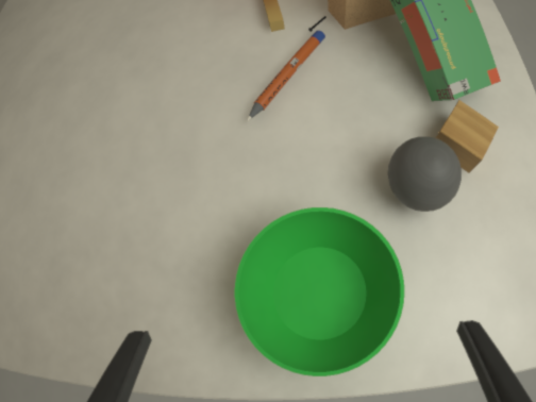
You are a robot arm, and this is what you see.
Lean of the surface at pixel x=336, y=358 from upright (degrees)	24
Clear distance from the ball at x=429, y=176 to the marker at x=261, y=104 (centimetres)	11.9
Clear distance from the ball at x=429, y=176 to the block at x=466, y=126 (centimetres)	1.2
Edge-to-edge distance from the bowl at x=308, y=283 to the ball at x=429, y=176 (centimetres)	3.6
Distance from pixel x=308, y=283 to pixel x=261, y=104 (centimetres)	15.8
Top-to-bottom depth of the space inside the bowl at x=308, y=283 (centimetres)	3.8
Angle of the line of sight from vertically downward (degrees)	20
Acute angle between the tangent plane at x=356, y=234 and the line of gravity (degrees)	24
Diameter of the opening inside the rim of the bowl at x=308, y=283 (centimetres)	10.4
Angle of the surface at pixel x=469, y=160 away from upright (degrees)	0
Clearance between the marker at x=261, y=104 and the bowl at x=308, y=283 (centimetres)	11.0
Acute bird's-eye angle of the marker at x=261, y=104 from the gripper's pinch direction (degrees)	55
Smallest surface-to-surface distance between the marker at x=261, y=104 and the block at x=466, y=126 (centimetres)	14.0
